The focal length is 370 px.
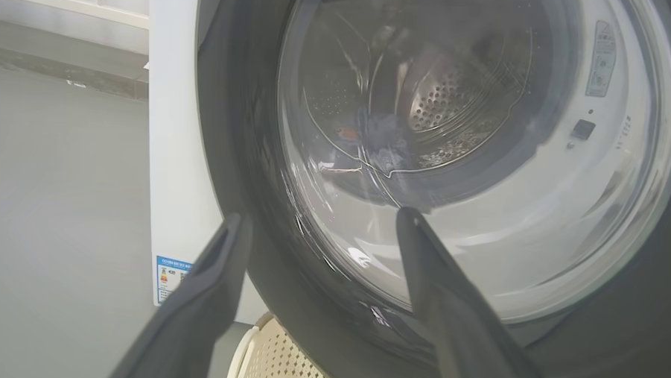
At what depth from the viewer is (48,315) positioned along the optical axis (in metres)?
0.55

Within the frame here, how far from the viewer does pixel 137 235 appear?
727mm

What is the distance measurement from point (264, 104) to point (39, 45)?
1.23m

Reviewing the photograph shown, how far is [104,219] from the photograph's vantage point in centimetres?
74.9

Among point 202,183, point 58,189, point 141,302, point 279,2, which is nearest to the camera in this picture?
point 279,2

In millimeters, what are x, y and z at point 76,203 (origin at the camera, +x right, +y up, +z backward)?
(-557, -31, -768)

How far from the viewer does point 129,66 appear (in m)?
1.16

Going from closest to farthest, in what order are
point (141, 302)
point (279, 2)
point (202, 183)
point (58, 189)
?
1. point (279, 2)
2. point (202, 183)
3. point (141, 302)
4. point (58, 189)

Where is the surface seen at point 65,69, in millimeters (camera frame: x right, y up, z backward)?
(-858, 380, -1119)

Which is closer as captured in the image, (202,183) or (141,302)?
(202,183)

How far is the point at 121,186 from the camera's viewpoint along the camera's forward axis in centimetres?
84.6

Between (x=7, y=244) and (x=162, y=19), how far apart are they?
578mm

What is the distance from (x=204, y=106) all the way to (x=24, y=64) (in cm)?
119.2

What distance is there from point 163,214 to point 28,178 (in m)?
0.56

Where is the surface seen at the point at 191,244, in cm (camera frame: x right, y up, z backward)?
(-20.1, -7.9, -51.0)

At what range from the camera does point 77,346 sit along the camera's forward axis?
52.5 cm

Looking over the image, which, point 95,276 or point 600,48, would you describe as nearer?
point 600,48

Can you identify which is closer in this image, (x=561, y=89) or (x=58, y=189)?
(x=561, y=89)

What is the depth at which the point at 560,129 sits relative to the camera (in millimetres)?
428

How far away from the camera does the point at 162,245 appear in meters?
0.51

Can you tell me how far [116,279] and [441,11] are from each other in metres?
0.66

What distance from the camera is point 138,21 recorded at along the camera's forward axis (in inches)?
44.19
